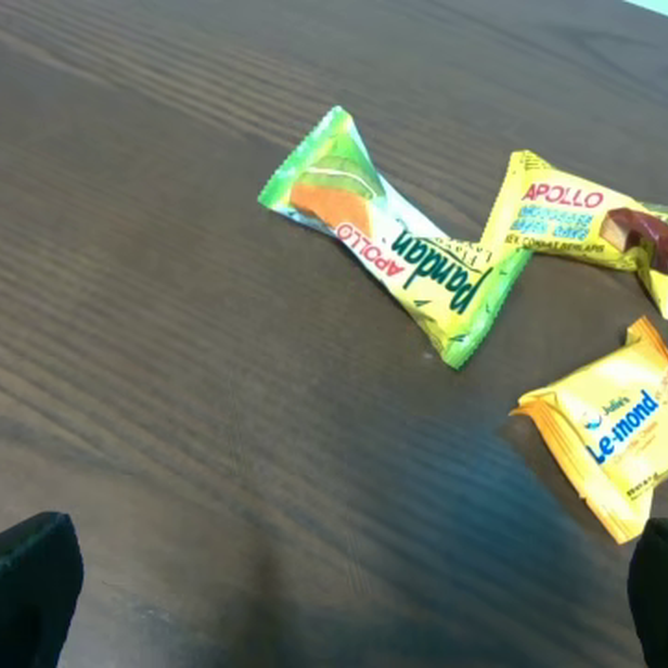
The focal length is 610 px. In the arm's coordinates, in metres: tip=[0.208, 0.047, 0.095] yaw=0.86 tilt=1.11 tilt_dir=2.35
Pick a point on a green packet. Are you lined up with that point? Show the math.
Green packet: at (448, 277)
Going straight down, the gripper lands at: (288, 659)
Offset right in the picture ≈ 0.051 m
Offset up in the picture ≈ 0.134 m
Picture right, in the arm's axes = (cos(yaw), sin(yaw)) = (cos(0.86), sin(0.86)) = (0.652, 0.758)
Picture up, in the arm's axes = (-sin(yaw), cos(yaw)) = (-0.758, 0.652)
Move = offset right × picture right + offset up × picture up = 0.051 × (0.652, 0.758) + 0.134 × (-0.758, 0.652) = (-0.068, 0.126) m
Goal = tip + move = (0.208, 0.047) + (-0.068, 0.126) = (0.140, 0.173) m
Length of the move = √((-0.068)² + 0.126²) = 0.143 m
Lined up (within 0.02 m)? 0.143 ≥ 0.02, so no
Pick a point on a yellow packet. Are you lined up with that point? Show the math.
Yellow packet: at (629, 418)
Going straight down, the gripper lands at: (288, 659)
Offset right in the picture ≈ 0.117 m
Offset up in the picture ≈ 0.079 m
Picture right, in the arm's axes = (cos(yaw), sin(yaw)) = (cos(0.86), sin(0.86)) = (0.652, 0.758)
Picture up, in the arm's axes = (-sin(yaw), cos(yaw)) = (-0.758, 0.652)
Move = offset right × picture right + offset up × picture up = 0.117 × (0.652, 0.758) + 0.079 × (-0.758, 0.652) = (0.016, 0.140) m
Goal = tip + move = (0.208, 0.047) + (0.016, 0.140) = (0.224, 0.187) m
Length of the move = √(0.016² + 0.140²) = 0.141 m
Lined up (within 0.02 m)? 0.141 ≥ 0.02, so no
